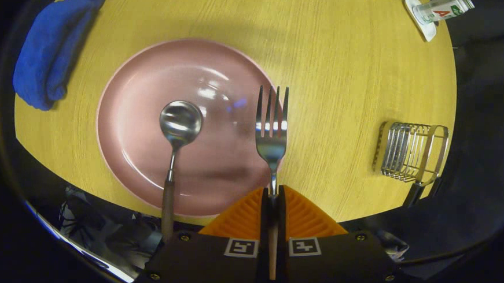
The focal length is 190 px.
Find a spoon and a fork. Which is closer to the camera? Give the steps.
Spoon: pixel (180, 118), depth ≈ 17.6 cm
Fork: pixel (269, 133), depth ≈ 14.8 cm
Depths: 14.8 < 17.6
Closer: fork
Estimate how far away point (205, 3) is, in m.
0.188
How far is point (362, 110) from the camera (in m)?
0.268
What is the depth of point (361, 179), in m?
0.276
